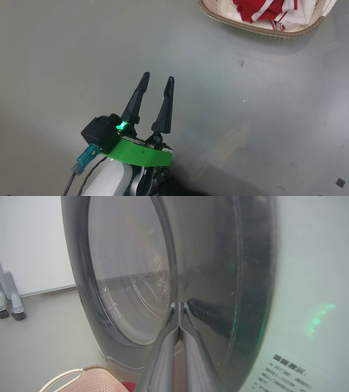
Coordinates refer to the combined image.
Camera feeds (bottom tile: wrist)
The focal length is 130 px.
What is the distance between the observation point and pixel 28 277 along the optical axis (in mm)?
760

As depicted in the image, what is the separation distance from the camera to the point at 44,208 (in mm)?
730

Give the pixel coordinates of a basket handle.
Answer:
[62,376]

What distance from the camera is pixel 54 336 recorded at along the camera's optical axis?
68.2cm

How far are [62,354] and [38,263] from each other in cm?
60.6

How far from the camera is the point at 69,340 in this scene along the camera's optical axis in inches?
26.34

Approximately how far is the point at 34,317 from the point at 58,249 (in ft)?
1.506

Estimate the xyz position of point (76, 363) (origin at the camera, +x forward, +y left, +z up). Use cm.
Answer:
(56.4, 41.6, -25.4)

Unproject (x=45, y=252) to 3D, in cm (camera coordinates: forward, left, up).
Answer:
(79.1, 78.8, 31.8)

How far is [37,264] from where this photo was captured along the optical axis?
0.778m

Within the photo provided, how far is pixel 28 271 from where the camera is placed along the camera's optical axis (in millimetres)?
755

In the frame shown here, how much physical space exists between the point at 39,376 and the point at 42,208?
2.983 feet

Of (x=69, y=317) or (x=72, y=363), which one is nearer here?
(x=72, y=363)

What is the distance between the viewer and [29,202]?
681mm

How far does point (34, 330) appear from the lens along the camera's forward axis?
0.700m

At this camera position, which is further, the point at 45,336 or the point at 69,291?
the point at 69,291

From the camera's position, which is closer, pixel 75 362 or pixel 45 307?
pixel 75 362

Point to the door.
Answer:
[128,277]

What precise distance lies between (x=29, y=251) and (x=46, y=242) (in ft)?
0.340
